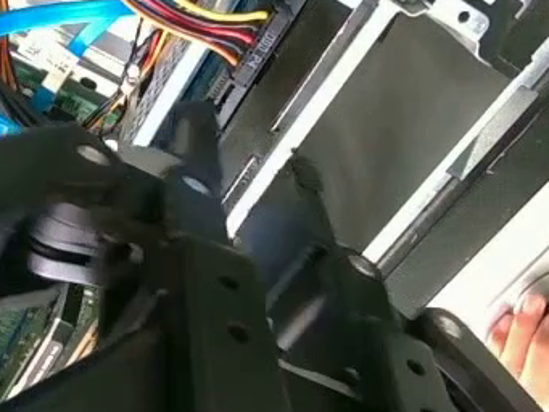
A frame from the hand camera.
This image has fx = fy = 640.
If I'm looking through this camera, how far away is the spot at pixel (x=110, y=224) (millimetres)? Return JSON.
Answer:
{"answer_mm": 102}
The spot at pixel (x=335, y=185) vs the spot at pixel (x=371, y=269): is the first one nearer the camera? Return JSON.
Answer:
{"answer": false}
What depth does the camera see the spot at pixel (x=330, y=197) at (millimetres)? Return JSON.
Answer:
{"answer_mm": 303}
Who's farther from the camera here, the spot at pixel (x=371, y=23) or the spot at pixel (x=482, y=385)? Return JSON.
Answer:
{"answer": "spot at pixel (x=371, y=23)"}
